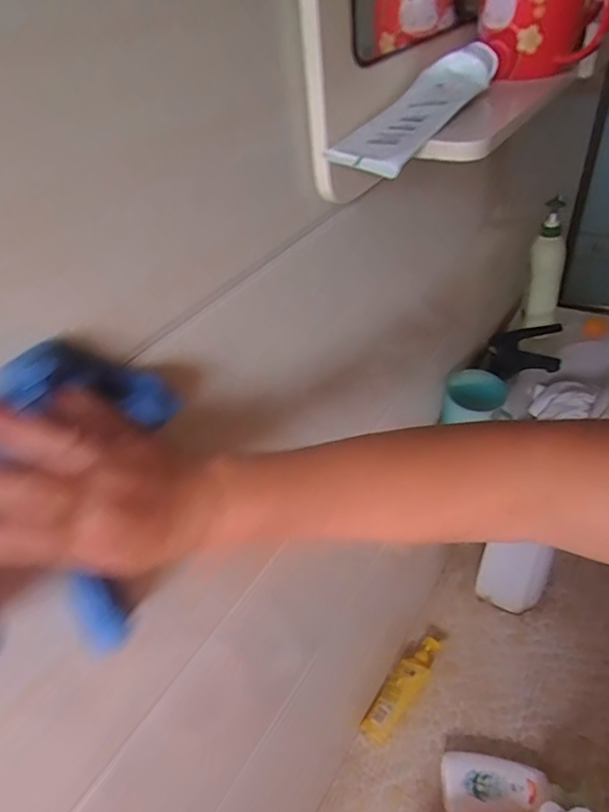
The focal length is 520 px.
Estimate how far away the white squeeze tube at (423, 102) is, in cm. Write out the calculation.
Edge pixels: (354, 169), (495, 52)
Physical span ≈ 14.2 cm
Apparent span = √((495 - 354)² + (169 - 52)²) = 183 px
Depth = focal length · physical span / apparent span = 520 · 14.2 / 183 = 40.3 cm
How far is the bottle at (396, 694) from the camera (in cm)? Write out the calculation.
Edge pixels: (438, 633), (369, 741)
Physical span ≈ 29.2 cm
Apparent span = √((438 - 369)² + (741 - 633)²) = 128 px
Depth = focal length · physical span / apparent span = 520 · 29.2 / 128 = 118.6 cm
